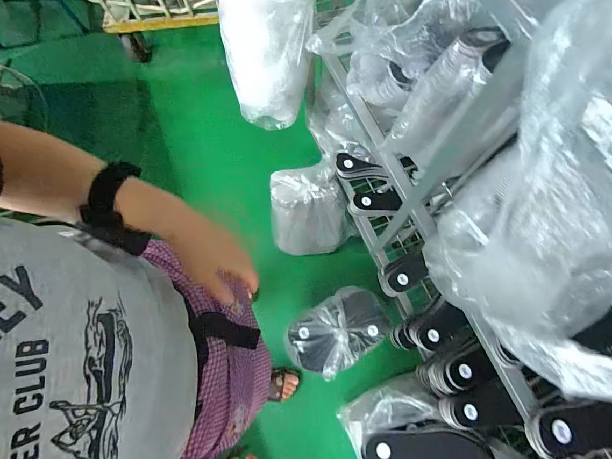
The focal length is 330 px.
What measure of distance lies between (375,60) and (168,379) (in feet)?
1.990

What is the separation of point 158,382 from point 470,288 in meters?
0.423

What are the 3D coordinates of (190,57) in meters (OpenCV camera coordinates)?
(-0.478, -0.718, 1.360)

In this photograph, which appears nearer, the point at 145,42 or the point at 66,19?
the point at 145,42

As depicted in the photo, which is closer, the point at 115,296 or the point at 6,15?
the point at 115,296

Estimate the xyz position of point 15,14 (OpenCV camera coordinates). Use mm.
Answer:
(-1344, -1000, 1520)

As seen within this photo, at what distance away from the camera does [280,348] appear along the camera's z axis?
1.132m

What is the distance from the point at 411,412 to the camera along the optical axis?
789 millimetres

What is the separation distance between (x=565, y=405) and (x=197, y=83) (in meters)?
1.564

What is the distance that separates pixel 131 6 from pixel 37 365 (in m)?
1.403

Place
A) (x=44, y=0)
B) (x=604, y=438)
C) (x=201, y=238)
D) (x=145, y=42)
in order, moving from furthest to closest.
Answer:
(x=44, y=0) → (x=145, y=42) → (x=604, y=438) → (x=201, y=238)

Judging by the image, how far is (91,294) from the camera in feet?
0.660

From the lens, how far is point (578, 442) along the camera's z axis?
0.499 m

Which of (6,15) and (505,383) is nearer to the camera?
(505,383)

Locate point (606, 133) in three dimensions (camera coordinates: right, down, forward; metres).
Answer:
(0.177, -0.057, 0.190)

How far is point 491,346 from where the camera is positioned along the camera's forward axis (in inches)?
21.60

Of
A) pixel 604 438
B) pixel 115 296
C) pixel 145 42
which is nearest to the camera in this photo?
pixel 115 296

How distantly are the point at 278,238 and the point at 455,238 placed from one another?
2.459ft

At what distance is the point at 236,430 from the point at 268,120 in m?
0.689

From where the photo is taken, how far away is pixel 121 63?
140.3 cm

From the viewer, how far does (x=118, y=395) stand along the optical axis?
0.681ft

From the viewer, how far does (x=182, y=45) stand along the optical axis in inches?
51.93

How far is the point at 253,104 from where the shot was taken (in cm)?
80.5
